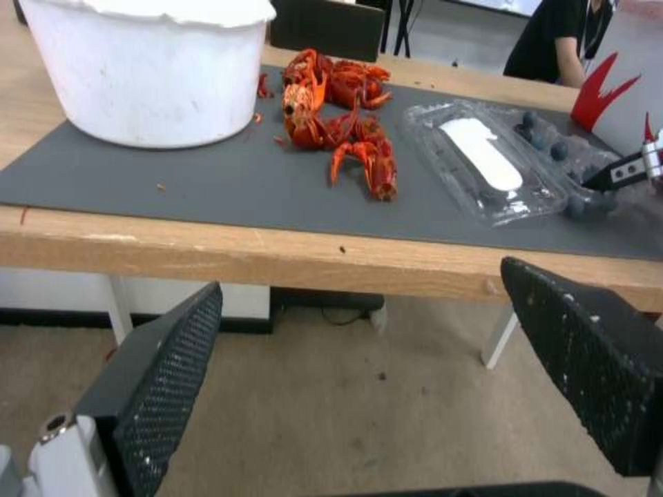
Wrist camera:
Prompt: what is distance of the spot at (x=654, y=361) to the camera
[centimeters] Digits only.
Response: 6.8

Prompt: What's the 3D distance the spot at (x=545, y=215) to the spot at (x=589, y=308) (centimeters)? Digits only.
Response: 29.4

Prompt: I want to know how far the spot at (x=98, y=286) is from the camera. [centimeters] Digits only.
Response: 105.5

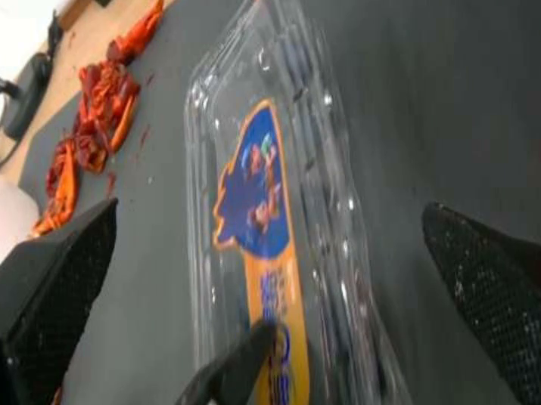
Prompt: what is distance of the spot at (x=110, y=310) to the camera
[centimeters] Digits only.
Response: 32.9

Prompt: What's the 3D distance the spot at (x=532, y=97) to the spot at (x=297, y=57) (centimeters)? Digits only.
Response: 14.6

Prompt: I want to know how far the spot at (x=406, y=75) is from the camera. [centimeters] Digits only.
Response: 21.9

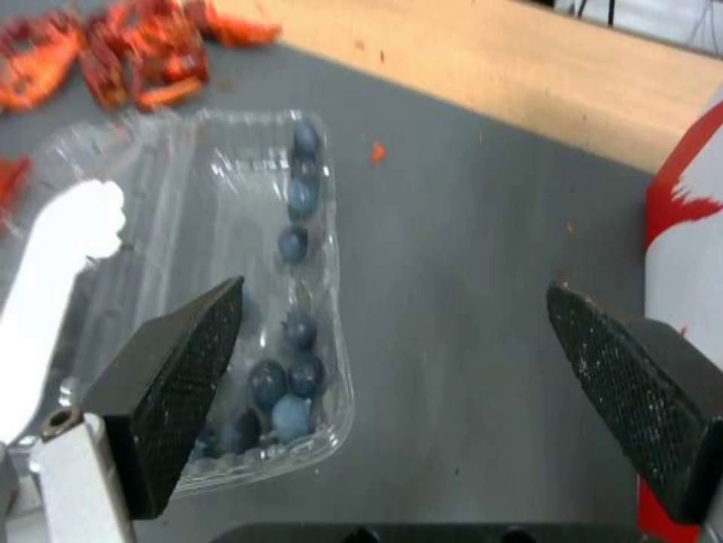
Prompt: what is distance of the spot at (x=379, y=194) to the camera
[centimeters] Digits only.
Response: 29.4

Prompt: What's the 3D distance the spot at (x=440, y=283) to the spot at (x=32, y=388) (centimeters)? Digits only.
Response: 22.9

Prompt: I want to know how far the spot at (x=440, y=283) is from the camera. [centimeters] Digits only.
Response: 25.3

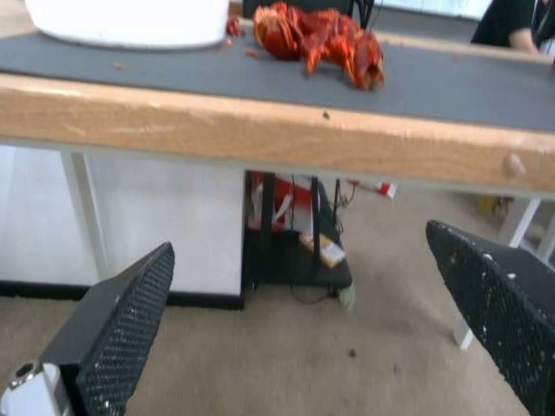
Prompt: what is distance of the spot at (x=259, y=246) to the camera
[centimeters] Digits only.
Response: 127.4

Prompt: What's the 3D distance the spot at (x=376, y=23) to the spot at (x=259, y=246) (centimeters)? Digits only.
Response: 201.5

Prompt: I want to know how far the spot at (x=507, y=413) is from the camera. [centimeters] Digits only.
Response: 94.2

